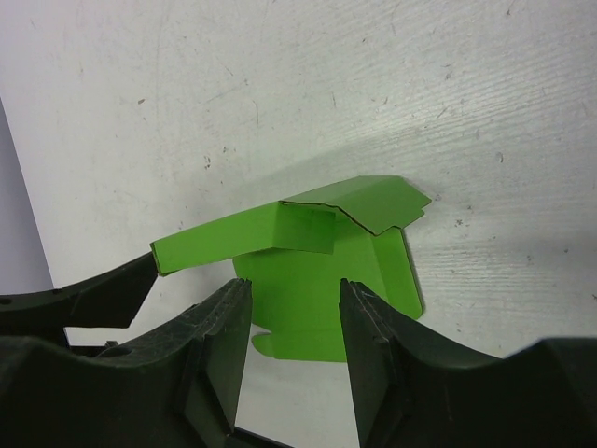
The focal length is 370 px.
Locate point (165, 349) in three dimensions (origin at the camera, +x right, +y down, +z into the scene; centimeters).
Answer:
(-2.7, 2.6, 7.6)

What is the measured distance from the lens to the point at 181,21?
0.307m

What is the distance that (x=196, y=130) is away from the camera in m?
0.322

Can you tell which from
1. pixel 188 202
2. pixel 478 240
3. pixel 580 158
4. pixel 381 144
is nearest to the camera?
pixel 580 158

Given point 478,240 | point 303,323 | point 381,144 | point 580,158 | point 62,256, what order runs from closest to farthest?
point 580,158 → point 478,240 → point 381,144 → point 303,323 → point 62,256

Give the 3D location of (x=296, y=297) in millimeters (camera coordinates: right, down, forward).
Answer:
(0, 58, 289)

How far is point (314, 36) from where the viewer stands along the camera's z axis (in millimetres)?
235

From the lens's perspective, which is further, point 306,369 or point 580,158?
point 306,369

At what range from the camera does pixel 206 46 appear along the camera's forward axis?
0.966ft

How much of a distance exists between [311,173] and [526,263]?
5.55 inches

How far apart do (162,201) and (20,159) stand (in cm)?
40.0

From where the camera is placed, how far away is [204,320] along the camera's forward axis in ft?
0.322

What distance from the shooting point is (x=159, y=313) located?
426 millimetres

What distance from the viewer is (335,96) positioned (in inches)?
9.26

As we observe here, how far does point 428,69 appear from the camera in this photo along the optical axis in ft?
0.650

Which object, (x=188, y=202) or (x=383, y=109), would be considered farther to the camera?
(x=188, y=202)

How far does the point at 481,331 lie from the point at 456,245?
52 millimetres

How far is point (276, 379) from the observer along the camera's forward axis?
12.78 inches

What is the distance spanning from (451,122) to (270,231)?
4.48 inches

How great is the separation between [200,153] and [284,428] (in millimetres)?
260

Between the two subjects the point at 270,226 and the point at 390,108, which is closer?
the point at 270,226

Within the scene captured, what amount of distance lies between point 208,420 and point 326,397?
23.0 centimetres

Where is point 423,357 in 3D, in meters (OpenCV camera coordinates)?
(0.022, 0.023, 0.063)
